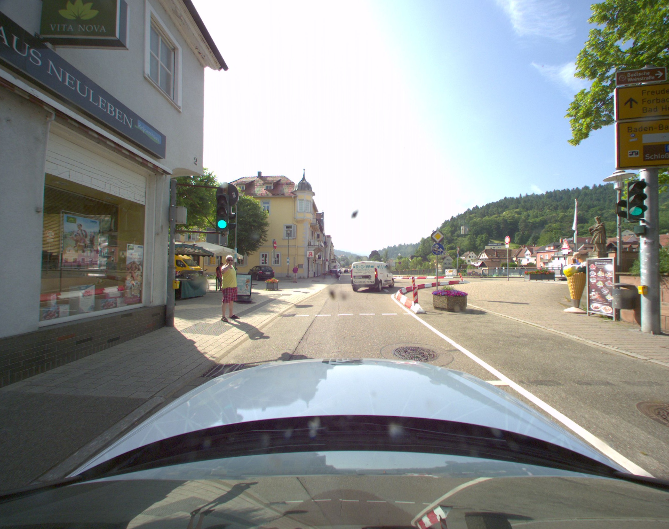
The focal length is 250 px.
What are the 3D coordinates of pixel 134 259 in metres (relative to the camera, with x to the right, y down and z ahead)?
(-4.28, -0.06, 5.24)

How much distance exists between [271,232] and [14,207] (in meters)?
29.6

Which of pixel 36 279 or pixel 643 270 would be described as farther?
pixel 643 270

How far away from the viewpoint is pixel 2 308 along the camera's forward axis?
120 inches

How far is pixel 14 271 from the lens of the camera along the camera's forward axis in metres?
3.15

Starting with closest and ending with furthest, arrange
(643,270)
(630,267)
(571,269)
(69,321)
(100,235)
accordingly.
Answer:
(69,321) → (100,235) → (643,270) → (630,267) → (571,269)

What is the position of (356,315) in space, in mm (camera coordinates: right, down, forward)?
(544, 1588, 7723)

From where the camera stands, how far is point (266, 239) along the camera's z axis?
88.8ft

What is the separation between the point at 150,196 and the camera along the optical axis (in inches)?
220

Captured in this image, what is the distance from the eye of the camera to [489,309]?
28.6ft

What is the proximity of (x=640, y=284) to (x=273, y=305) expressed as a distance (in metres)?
10.4

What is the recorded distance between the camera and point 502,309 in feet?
28.4

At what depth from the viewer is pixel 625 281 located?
6595mm

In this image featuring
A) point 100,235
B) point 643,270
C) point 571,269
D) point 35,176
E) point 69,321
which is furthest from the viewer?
point 571,269

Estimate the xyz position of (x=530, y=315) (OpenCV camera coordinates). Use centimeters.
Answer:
(583, 158, 765)

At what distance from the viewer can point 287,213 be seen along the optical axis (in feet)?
105

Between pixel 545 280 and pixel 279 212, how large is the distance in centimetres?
2759

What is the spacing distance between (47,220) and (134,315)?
2.16 metres

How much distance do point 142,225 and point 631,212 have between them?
11143mm

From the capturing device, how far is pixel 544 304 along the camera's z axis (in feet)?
31.1

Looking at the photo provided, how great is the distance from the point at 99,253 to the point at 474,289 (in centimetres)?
1535

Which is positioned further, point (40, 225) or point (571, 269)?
point (571, 269)

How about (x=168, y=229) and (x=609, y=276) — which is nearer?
(x=168, y=229)
